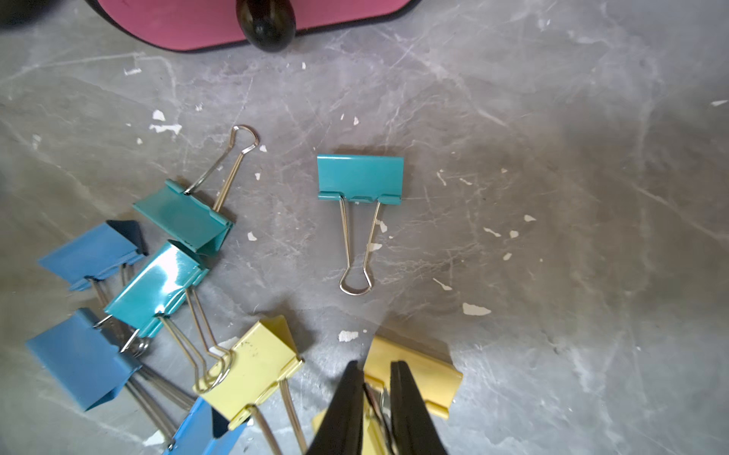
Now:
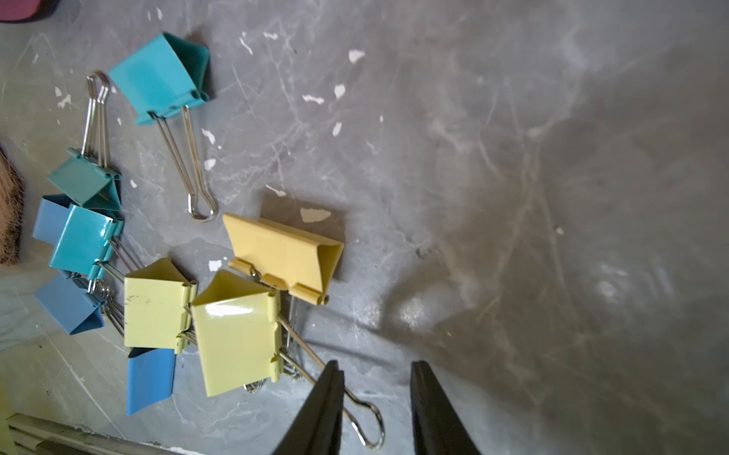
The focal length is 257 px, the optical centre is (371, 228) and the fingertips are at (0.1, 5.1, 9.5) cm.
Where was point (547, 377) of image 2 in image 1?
[630, 440]
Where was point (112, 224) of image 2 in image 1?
[198, 271]
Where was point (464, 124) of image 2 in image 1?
[592, 279]
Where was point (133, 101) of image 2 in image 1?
[323, 180]
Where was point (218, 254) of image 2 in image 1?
[357, 326]
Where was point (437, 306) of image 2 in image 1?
[564, 389]
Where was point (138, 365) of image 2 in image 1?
[216, 448]
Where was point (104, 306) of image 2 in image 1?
[132, 374]
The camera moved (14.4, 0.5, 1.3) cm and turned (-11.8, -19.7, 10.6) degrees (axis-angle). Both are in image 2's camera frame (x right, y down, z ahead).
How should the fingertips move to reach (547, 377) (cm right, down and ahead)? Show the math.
Match in image 1: (630, 440)
Lens distortion: small
With the camera's turn undone = (630, 440) rotated by (11.8, 19.7, -10.6) degrees = (889, 380)
Parallax in x = 889 - 547 = 342 px
Pixels from centre = 889 - 371 = 518 px
Depth = (focal length · move right - pixels from centre · move ahead) / parallax = (257 · 14.4 - 518 · 1.3) / 342 = (3700.8 - 673.4) / 342 = 3027.4 / 342 = 8.9 cm
Right of the camera ≈ 6.1 cm
Down from the camera ≈ 4.8 cm
Offset = (right, down, depth) - fingertips = (6.1, 4.8, 8.9) - (0.1, 5.1, 9.5) = (6.0, -0.3, -0.6) cm
Would the fingertips close on that exact spot? no
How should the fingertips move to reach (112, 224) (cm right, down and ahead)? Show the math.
Match in image 1: (198, 271)
Lens distortion: small
With the camera's turn undone = (198, 271) rotated by (11.8, 19.7, -10.6) degrees = (312, 234)
Parallax in x = 312 - 112 = 200 px
Pixels from centre = 312 - 371 = -59 px
Depth = (focal length · move right - pixels from centre · move ahead) / parallax = (257 · 14.4 - (-59) · 1.3) / 200 = (3700.8 - (-76.7)) / 200 = 3777.5 / 200 = 18.9 cm
Right of the camera ≈ -19.2 cm
Down from the camera ≈ -0.3 cm
Offset = (right, down, depth) - fingertips = (-19.2, -0.3, 18.9) - (0.1, 5.1, 9.5) = (-19.3, -5.4, 9.4) cm
Would the fingertips close on that exact spot? no
